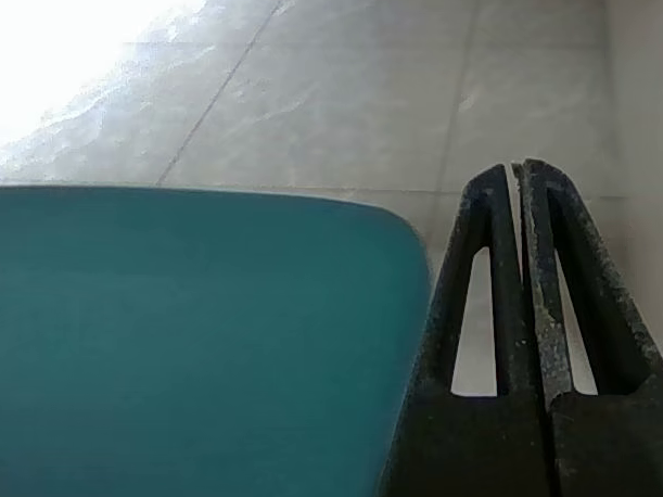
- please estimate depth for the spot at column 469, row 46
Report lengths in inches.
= 69
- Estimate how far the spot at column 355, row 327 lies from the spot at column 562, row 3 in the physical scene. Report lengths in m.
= 1.73
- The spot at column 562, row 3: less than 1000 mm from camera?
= No.
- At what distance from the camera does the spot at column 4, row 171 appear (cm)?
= 167
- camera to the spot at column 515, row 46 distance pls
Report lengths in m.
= 1.72
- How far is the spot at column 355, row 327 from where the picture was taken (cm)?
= 40
